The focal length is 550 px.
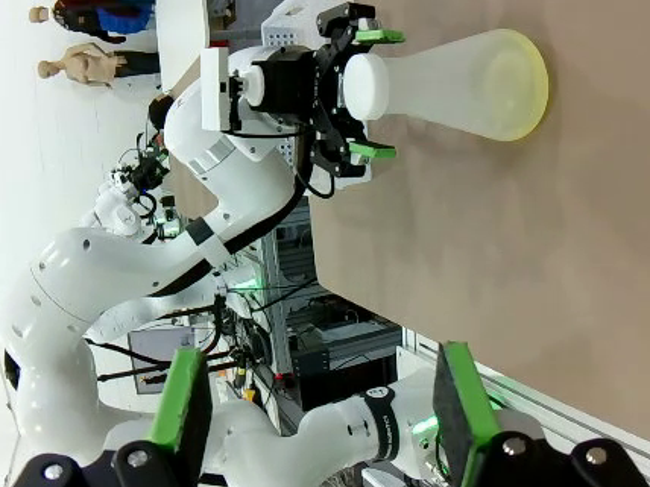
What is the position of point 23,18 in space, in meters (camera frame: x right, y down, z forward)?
(-2.131, -1.595, 3.300)

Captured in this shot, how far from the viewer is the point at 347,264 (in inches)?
35.13

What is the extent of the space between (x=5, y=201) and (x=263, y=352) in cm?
253.6

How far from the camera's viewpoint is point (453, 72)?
0.41 m

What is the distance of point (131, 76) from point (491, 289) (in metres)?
3.77

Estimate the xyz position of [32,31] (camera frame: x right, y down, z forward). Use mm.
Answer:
(-2064, -1506, 3345)

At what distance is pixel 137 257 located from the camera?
62.9 cm

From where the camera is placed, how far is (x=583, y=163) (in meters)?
0.43

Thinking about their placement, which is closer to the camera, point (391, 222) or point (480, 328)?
point (480, 328)

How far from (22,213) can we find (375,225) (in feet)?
11.37

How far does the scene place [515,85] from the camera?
431 millimetres

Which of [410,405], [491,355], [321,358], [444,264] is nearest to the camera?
[491,355]

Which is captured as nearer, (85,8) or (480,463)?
(480,463)

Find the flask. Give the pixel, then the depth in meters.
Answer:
[465, 85], 0.415 meters

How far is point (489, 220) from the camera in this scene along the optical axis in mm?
554

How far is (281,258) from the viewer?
2.34m

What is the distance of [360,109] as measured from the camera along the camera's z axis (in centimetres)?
42.3

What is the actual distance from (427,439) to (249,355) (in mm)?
1338
